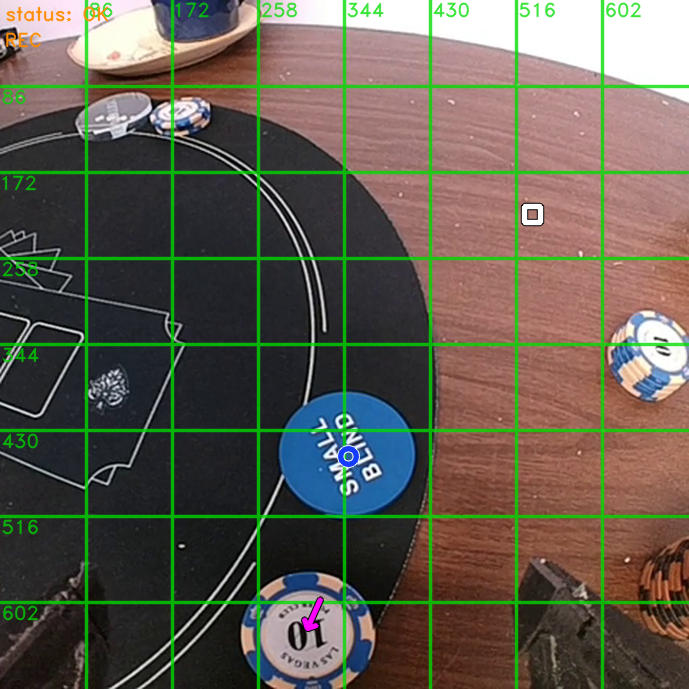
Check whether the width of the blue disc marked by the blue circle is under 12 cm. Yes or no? Yes
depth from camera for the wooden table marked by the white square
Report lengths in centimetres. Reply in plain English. It's about 25 cm away.
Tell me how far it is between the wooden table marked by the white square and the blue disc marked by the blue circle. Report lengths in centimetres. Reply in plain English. Looks like 18 cm.
